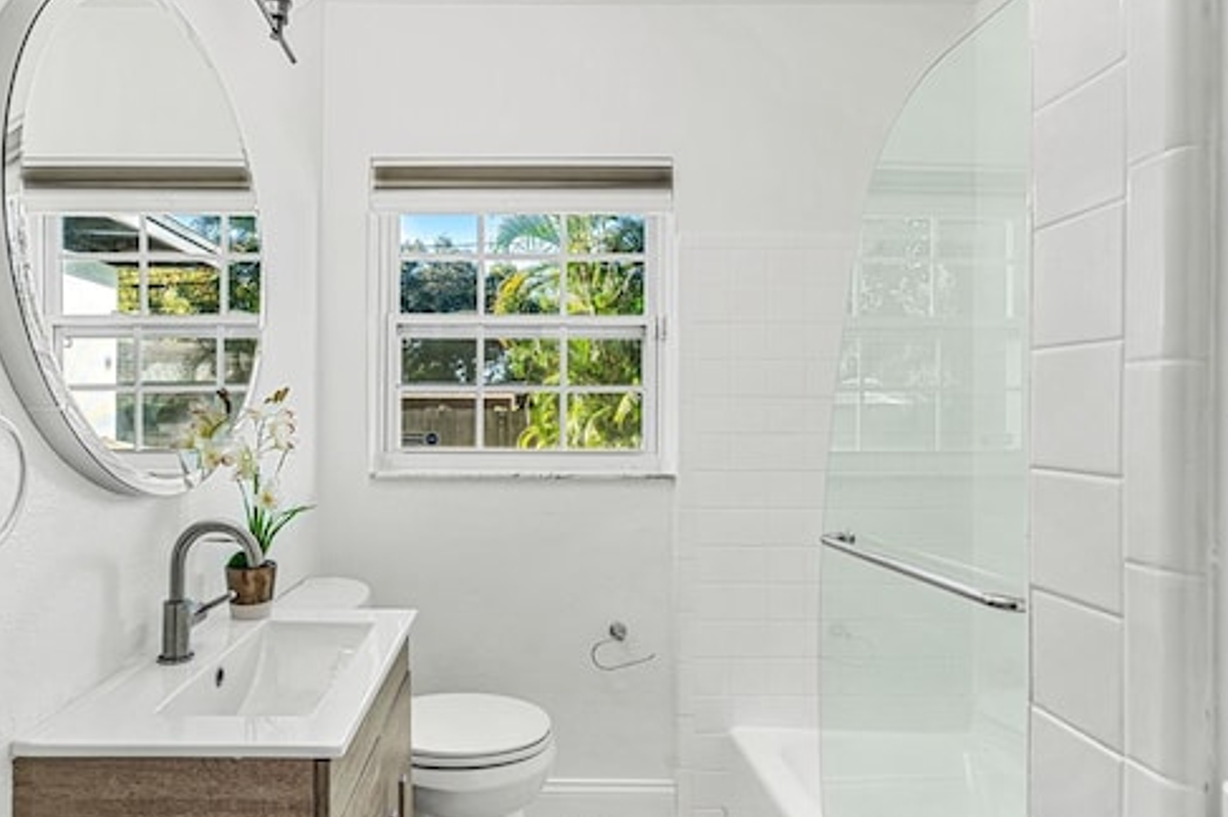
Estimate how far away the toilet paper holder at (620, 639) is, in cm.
272.9
